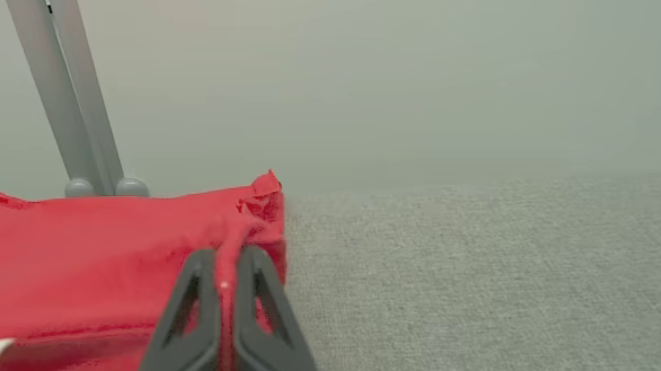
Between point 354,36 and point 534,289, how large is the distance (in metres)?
0.38

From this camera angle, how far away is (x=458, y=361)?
241mm

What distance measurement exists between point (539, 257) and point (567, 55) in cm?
39.5

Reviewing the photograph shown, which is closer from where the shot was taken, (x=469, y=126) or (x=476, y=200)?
(x=476, y=200)

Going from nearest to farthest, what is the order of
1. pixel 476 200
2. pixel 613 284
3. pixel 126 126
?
1. pixel 613 284
2. pixel 476 200
3. pixel 126 126

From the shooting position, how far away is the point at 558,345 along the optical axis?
25.2cm

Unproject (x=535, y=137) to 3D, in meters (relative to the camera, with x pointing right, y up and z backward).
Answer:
(0.221, 0.052, -0.683)

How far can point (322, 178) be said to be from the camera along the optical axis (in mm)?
682

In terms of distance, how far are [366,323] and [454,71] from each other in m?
0.43

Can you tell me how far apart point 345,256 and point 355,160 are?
14.78 inches

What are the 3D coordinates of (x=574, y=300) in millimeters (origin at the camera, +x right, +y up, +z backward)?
(108, -53, -278)

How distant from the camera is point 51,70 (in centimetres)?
58.6

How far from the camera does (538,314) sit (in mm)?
268

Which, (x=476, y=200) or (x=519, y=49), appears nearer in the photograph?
(x=476, y=200)

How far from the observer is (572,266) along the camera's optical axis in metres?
0.30

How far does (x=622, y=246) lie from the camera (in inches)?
12.48

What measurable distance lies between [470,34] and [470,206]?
310 mm

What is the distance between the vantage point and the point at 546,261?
0.30 metres

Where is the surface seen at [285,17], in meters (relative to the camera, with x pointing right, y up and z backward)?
(-0.046, 0.170, -0.581)

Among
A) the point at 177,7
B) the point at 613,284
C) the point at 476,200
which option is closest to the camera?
the point at 613,284

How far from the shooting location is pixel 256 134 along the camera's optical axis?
25.35 inches

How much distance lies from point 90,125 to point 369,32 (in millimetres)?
326

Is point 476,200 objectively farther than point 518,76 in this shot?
No
